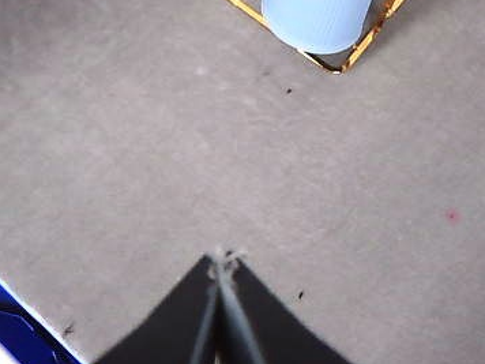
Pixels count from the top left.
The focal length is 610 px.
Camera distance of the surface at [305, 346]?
92 mm
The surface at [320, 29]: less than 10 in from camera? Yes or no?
no
